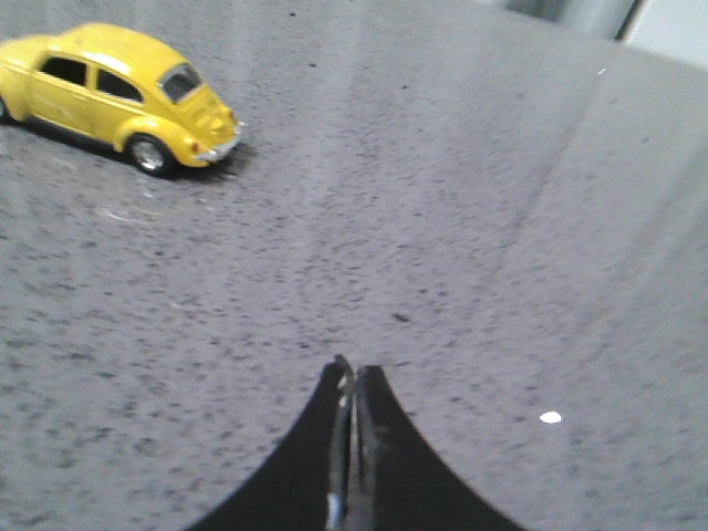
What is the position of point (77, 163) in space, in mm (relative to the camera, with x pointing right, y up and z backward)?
(-110, 36, -213)

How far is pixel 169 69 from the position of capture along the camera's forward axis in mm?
212

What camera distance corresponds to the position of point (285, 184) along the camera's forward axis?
0.235 m

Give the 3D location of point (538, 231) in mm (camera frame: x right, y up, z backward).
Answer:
(83, 10, -251)

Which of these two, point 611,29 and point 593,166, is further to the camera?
point 611,29

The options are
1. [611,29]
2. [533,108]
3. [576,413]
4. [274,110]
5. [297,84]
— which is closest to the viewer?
[576,413]

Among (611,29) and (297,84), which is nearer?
(297,84)

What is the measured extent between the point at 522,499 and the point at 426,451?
0.268 ft

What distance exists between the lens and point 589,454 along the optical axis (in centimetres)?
16.1

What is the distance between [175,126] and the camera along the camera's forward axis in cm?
21.0

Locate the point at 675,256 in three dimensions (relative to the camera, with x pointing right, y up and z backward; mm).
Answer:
(152, -1, -263)

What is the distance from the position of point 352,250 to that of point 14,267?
0.364 feet

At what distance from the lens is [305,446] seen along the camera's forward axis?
0.262 feet

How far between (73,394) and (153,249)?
6.0cm

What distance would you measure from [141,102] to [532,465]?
0.184m

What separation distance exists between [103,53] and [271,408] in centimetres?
15.0

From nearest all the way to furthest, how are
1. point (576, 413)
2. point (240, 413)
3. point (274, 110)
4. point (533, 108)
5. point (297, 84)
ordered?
1. point (240, 413)
2. point (576, 413)
3. point (274, 110)
4. point (297, 84)
5. point (533, 108)

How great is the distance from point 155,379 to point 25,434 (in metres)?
0.031

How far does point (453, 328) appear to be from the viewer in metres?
0.189

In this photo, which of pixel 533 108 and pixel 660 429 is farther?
pixel 533 108

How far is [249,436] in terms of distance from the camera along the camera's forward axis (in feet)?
0.461

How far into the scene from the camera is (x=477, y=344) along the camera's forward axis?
0.185 metres

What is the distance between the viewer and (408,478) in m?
0.072
